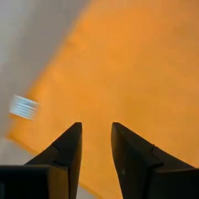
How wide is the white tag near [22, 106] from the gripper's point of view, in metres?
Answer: 0.02 m.
